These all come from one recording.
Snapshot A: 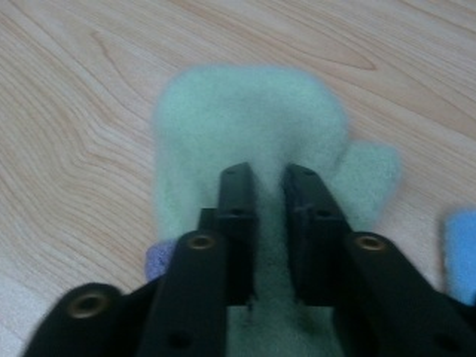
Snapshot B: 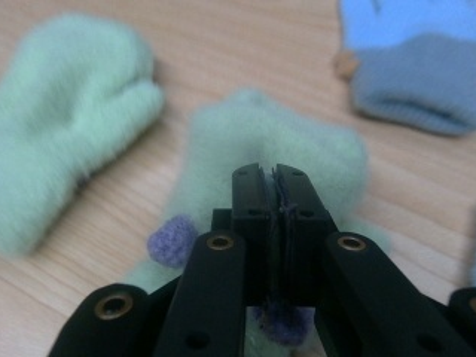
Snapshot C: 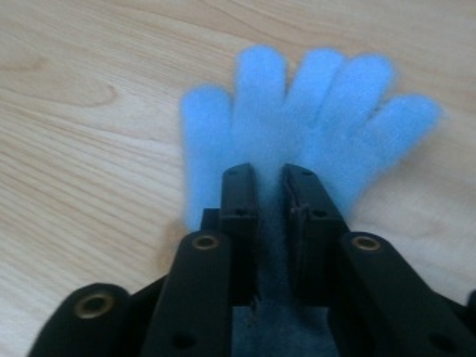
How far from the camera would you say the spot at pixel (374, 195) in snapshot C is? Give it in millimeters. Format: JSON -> {"answer_mm": 108}
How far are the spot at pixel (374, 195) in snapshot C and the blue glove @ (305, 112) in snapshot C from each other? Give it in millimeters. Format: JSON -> {"answer_mm": 36}
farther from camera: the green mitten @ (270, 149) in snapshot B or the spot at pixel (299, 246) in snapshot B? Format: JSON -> {"answer": "green mitten @ (270, 149) in snapshot B"}
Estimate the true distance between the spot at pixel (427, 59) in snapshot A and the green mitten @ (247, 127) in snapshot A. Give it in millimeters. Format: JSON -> {"answer_mm": 101}
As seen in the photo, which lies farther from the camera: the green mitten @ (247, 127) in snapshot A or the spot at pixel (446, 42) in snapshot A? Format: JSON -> {"answer": "spot at pixel (446, 42) in snapshot A"}
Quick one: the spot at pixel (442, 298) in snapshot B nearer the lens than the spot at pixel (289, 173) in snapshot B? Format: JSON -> {"answer": false}
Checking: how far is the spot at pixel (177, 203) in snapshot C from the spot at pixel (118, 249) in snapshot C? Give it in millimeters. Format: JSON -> {"answer_mm": 26}
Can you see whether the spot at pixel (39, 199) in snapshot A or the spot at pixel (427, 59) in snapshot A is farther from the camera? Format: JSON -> {"answer": "spot at pixel (427, 59) in snapshot A"}
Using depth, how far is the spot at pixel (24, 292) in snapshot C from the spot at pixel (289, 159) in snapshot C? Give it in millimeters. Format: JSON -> {"answer_mm": 99}
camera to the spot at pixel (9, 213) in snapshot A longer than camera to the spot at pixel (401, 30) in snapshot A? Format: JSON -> {"answer": false}
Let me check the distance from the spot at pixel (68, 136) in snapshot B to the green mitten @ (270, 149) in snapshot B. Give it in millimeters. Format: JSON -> {"answer_mm": 84}
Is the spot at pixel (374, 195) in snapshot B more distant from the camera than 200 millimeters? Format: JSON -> {"answer": false}
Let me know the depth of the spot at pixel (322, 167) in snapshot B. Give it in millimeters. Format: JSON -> {"answer_mm": 100}
